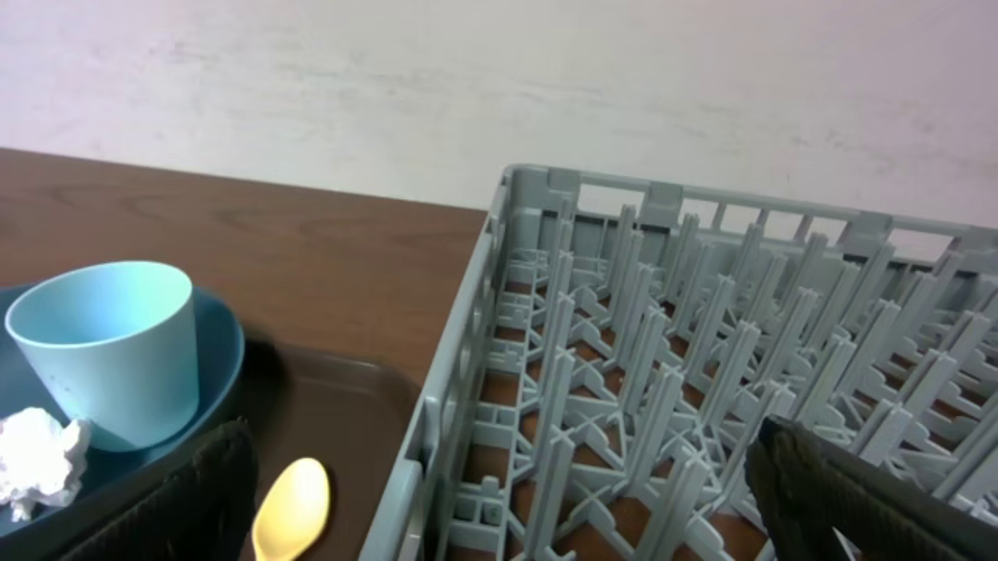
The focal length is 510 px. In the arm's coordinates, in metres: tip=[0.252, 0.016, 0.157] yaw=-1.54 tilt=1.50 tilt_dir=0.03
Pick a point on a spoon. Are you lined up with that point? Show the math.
Spoon: pixel (289, 522)
Spot straight below the gripper: below the picture
Error right in the picture ≈ -0.089 m
Error up in the picture ≈ 0.089 m
Picture right, in the arm's axes = (cos(yaw), sin(yaw)) = (cos(-1.54), sin(-1.54)) = (0.031, -1.000)
Picture up, in the arm's axes = (-sin(yaw), cos(yaw)) = (1.000, 0.031)
Move = error right × picture right + error up × picture up = -0.089 × (0.031, -1.000) + 0.089 × (1.000, 0.031) = (0.086, 0.092) m
Goal = tip + move = (0.252, 0.016) + (0.086, 0.092) = (0.338, 0.108) m
Length of the move = √(0.086² + 0.092²) = 0.126 m
Lined up (within 0.02 m)? 0.126 ≥ 0.02, so no
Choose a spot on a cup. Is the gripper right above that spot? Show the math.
Cup: pixel (99, 324)
Spot straight below the gripper: below the picture
Error right in the picture ≈ -0.211 m
Error up in the picture ≈ 0.160 m
Picture right, in the arm's axes = (cos(yaw), sin(yaw)) = (cos(-1.54), sin(-1.54)) = (0.031, -1.000)
Picture up, in the arm's axes = (-sin(yaw), cos(yaw)) = (1.000, 0.031)
Move = error right × picture right + error up × picture up = -0.211 × (0.031, -1.000) + 0.160 × (1.000, 0.031) = (0.153, 0.216) m
Goal = tip + move = (0.252, 0.016) + (0.153, 0.216) = (0.405, 0.232) m
Length of the move = √(0.153² + 0.216²) = 0.265 m
Lined up (within 0.02 m)? 0.265 ≥ 0.02, so no
